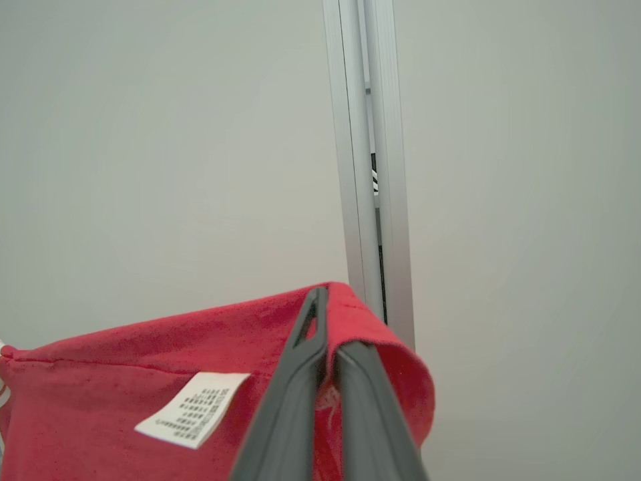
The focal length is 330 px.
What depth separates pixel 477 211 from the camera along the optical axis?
32.5 centimetres

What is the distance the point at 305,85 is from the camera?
14.67 inches

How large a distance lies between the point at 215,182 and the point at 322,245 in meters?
0.168

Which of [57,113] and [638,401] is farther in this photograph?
[57,113]

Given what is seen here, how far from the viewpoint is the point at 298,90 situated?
0.376 metres

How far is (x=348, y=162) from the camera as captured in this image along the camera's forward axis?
0.368 metres

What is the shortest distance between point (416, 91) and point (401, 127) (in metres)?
0.038

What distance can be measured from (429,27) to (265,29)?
186 millimetres

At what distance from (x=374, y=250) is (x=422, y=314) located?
0.285 feet

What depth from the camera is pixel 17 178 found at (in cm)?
59.1

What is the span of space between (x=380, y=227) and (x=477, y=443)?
0.254 metres

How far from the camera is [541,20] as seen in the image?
28.4 centimetres

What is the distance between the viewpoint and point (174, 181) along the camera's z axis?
45.7cm

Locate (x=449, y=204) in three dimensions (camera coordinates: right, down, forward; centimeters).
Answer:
(13.2, -3.7, 33.5)

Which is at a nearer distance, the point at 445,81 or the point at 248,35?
the point at 445,81

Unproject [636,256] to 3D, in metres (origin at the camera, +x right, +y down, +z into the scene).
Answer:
(0.276, 0.014, 0.276)

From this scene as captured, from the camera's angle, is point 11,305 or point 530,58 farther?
point 11,305

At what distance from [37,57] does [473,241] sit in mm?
729

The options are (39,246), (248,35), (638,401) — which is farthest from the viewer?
(39,246)

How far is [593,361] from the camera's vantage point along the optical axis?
297 millimetres

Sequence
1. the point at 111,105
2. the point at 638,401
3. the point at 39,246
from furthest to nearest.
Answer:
the point at 39,246 > the point at 111,105 > the point at 638,401

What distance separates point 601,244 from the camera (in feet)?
0.938

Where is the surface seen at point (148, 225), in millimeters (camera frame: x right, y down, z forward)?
(-250, -22, 484)
